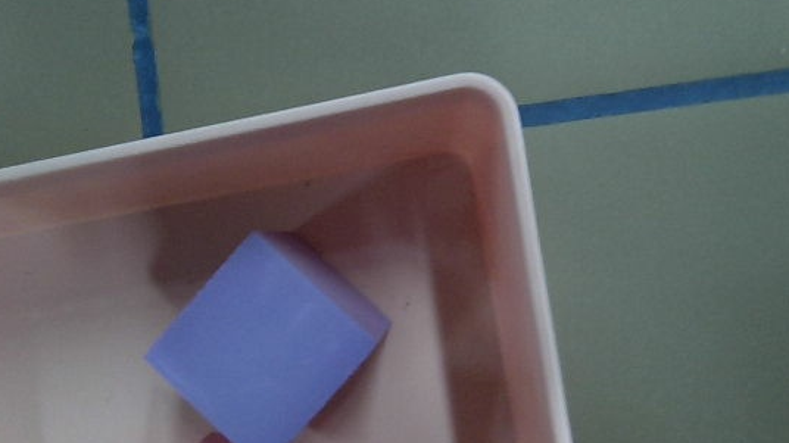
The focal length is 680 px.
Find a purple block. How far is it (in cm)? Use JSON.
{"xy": [276, 330], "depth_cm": 24.5}
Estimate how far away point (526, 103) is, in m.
0.298
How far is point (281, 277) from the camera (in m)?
0.245
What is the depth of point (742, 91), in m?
0.290
